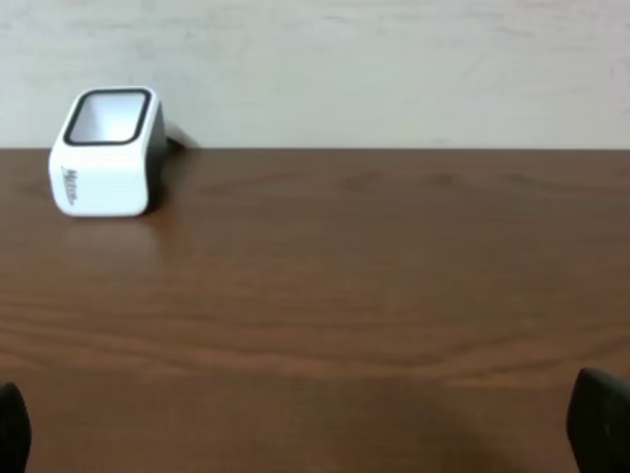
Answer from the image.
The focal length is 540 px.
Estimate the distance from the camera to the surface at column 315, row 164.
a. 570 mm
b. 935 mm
a.
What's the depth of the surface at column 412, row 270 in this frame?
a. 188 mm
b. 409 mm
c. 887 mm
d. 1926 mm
b.
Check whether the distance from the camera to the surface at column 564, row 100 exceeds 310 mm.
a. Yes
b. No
a.
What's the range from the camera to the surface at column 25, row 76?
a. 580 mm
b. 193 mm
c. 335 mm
a.
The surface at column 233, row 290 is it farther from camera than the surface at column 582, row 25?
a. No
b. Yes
a.
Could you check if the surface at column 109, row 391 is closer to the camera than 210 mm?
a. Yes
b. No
b.
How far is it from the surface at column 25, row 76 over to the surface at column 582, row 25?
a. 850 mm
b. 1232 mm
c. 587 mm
c.
